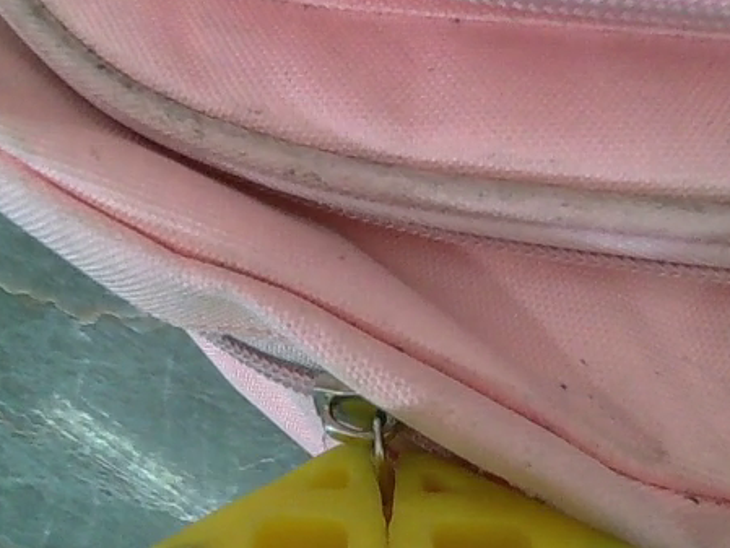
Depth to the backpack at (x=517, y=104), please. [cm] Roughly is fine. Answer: approximately 7 centimetres
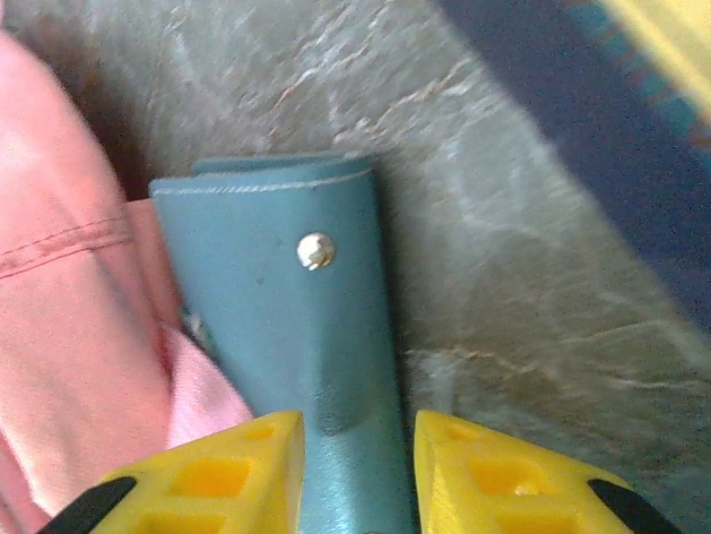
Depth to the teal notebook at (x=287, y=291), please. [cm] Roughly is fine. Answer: approximately 9 centimetres
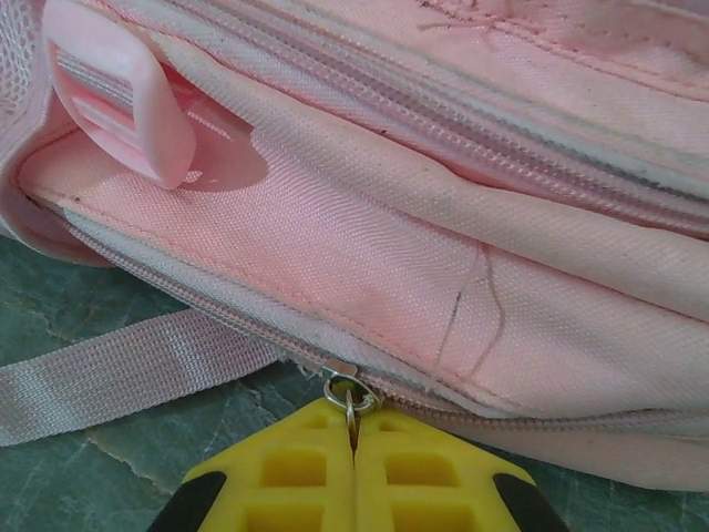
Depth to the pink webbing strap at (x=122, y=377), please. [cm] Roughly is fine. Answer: approximately 13 centimetres
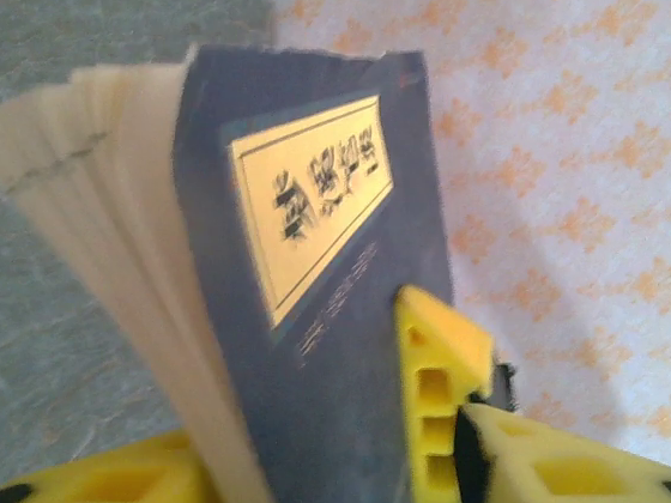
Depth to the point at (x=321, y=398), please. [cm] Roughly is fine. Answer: approximately 9 centimetres
